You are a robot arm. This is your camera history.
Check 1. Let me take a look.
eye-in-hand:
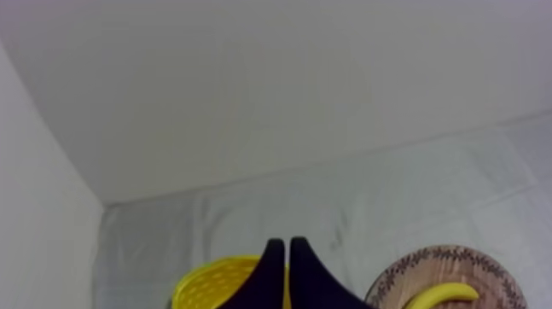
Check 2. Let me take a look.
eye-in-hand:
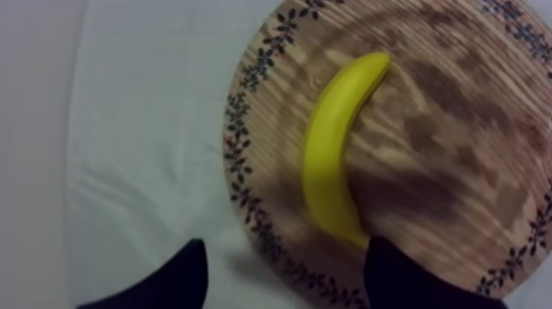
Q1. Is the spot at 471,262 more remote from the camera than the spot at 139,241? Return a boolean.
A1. false

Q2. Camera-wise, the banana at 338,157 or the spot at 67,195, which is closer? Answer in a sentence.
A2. The banana at 338,157 sits closer.

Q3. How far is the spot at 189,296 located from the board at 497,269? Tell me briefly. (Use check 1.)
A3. Around 556 mm.

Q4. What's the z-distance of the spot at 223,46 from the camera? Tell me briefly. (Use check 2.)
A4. Somewhere near 333 mm.

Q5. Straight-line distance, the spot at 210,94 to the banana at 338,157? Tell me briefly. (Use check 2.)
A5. ~157 mm

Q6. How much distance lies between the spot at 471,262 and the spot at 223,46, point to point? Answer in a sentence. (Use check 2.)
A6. It comes to 326 mm.

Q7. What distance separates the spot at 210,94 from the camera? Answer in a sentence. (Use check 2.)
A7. The depth is 345 mm.

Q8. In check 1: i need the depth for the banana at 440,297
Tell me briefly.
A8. Maybe 477 mm.

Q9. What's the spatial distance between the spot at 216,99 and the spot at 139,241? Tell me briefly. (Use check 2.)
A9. Roughly 231 mm.

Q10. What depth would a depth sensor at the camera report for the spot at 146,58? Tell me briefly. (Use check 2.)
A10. Around 378 mm.

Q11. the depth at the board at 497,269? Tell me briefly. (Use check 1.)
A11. Around 495 mm.

